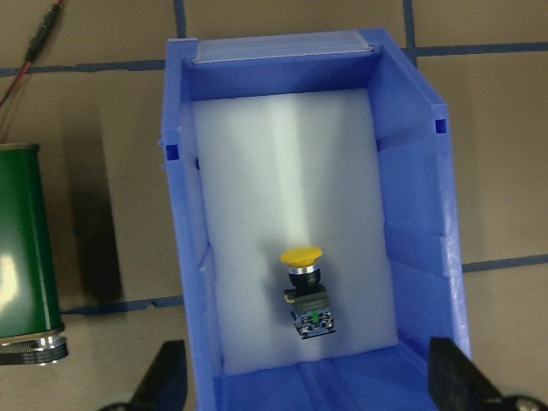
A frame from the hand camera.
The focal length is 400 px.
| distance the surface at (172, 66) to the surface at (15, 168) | 152mm |
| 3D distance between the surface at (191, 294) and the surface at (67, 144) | 227mm |
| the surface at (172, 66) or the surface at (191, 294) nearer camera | the surface at (191, 294) |
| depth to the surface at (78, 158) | 394mm |
